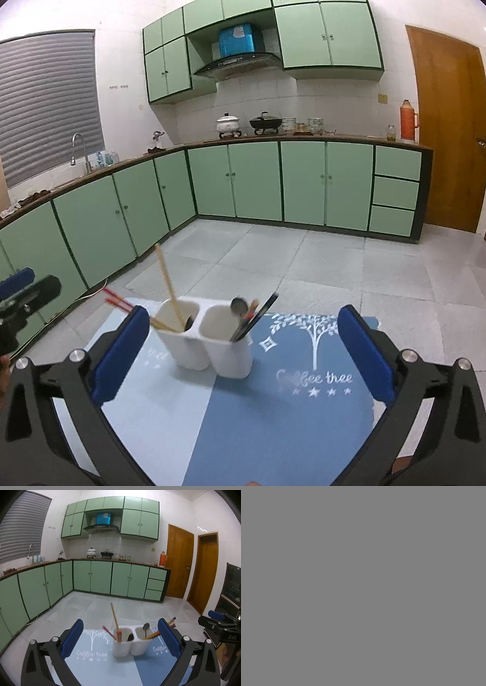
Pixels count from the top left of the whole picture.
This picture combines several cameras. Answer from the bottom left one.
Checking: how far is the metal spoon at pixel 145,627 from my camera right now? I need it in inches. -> 13.2 in
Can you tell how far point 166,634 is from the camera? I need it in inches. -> 3.4 in
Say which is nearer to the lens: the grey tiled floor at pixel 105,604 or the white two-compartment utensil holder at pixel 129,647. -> the white two-compartment utensil holder
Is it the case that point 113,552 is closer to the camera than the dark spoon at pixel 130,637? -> no
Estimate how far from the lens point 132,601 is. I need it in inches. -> 76.3 in
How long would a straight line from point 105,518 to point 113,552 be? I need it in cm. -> 92.1 cm
